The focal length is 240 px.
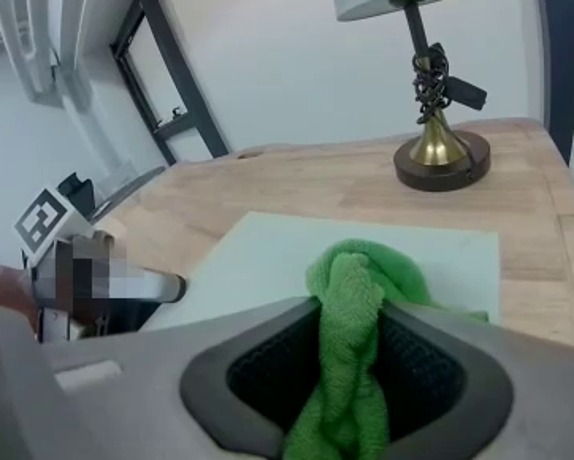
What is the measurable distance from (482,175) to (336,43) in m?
0.715

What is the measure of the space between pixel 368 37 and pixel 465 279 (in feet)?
2.592

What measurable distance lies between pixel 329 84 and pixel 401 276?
2.884ft

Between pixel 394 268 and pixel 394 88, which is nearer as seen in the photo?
pixel 394 268

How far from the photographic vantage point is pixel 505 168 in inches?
7.93

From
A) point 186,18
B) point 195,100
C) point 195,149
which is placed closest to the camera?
point 186,18

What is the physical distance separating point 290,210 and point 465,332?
31.0cm

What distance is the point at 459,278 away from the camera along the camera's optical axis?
108 mm

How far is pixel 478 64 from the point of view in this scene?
42.3 cm

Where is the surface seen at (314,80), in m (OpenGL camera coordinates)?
(0.082, 0.564, -0.798)

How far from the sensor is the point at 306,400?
0.102m

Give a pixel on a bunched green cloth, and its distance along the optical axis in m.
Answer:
(354, 289), 0.097 m

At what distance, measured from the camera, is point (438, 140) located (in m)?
0.231

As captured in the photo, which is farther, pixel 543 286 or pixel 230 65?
pixel 230 65

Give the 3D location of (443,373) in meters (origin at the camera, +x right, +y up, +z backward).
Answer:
(0.042, -0.045, -0.058)

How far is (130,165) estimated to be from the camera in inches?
78.29

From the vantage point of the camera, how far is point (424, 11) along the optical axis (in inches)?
16.40

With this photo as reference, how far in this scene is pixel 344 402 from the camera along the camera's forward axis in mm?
96
